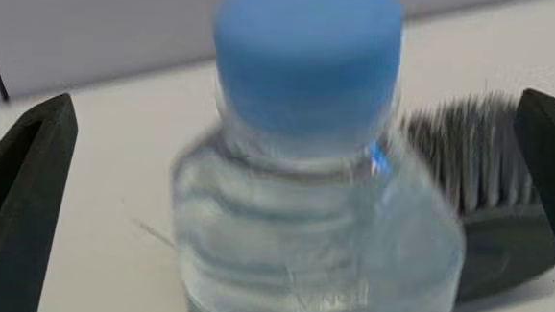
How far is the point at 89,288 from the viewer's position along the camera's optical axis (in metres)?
0.28

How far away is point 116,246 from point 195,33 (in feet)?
0.54

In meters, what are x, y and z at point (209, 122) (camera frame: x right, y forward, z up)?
(-0.041, 0.369, 0.020)

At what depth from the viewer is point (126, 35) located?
38.8 centimetres

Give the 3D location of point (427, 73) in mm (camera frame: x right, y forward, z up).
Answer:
(96, 399, 53)

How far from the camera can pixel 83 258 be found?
29.0cm

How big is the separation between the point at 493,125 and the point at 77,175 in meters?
0.21

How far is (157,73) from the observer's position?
0.41m

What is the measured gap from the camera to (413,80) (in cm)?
39.3

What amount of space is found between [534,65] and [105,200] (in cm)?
28.1

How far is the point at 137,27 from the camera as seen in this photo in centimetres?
38.7

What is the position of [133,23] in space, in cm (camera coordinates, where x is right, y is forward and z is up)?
(-9.0, 38.4, 8.3)

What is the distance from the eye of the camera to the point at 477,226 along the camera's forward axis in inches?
9.31

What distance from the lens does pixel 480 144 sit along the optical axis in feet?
0.88

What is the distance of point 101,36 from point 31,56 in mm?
45

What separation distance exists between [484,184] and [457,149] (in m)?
0.02

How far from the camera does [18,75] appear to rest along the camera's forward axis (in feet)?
1.25
